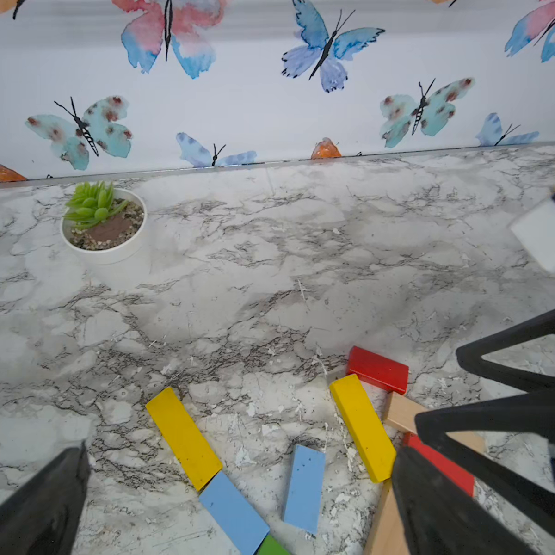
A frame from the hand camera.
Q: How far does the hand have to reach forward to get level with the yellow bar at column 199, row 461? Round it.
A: 5 inches.
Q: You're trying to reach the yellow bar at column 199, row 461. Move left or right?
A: Left.
